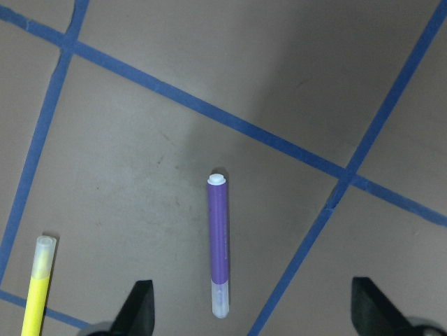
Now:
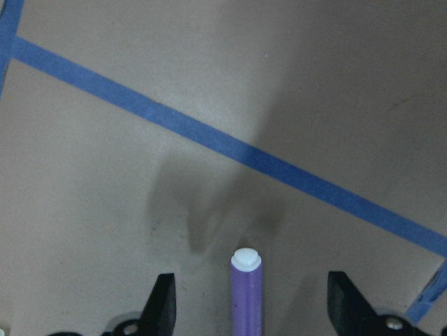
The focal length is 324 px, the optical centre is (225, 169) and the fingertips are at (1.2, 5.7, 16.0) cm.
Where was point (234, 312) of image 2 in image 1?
[209, 215]
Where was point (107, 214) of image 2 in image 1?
[129, 153]
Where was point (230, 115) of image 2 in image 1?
[206, 89]
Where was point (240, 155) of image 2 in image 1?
[212, 114]
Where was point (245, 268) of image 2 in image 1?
[216, 183]
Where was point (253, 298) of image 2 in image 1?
[221, 203]
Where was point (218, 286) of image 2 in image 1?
[199, 201]
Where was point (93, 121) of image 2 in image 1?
[122, 93]
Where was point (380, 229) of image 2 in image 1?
[298, 161]
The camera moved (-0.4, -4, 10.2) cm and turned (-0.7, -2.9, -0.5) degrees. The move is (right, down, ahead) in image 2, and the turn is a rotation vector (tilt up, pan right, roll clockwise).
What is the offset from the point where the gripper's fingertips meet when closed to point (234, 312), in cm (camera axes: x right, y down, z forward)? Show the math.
In image 1: (209, 215)
Lens distortion: small
Corrected for the turn = (209, 215) rotated by (0.7, 2.9, 0.5) degrees = (225, 211)
Disparity in y = 211 − 312 = -101 px
Pixels from centre = 211 − 169 = 42 px
Depth = (focal length × move down − pixels from centre × move ahead) ÷ disparity = (324 × (-4) − 42 × 10.2) ÷ (-101) = (-1296 − 428.4) ÷ (-101) = -1724.4 ÷ (-101) = 17.1 cm
Right of the camera = (x − centre x) × depth ÷ focal length = (234 − 225) × 17.1 ÷ 324 = 0.5 cm
Down from the camera = (y − centre y) × depth ÷ focal length = (312 − 169) × 17.1 ÷ 324 = 7.5 cm
Offset = (right, down, depth) − fingertips = (0.5, 7.5, 17.1) − (1.2, 5.7, 16.0) = (-0.7, 1.8, 1.1) cm
If I closed now, would that point be between the fingertips? no
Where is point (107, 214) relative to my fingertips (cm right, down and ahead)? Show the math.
In image 1: (129, 153)
Lens distortion: small
Corrected for the turn = (129, 153) rotated by (0.7, 2.9, 0.5) degrees = (147, 149)
Disparity in y = 149 − 214 = -65 px
Pixels from centre = 149 − 169 = -20 px
Depth = (focal length × move down − pixels from centre × move ahead) ÷ disparity = (324 × (-4) − (-20) × 10.2) ÷ (-65) = (-1296 − (-204)) ÷ (-65) = -1092 ÷ (-65) = 16.8 cm
Right of the camera = (x − centre x) × depth ÷ focal length = (107 − 225) × 16.8 ÷ 324 = -6.1 cm
Down from the camera = (y − centre y) × depth ÷ focal length = (214 − 169) × 16.8 ÷ 324 = 2.3 cm
Offset = (right, down, depth) − fingertips = (-6.1, 2.3, 16.8) − (1.2, 5.7, 16.0) = (-7.3, -3.4, 0.8) cm
If I closed now, would that point be between the fingertips? no
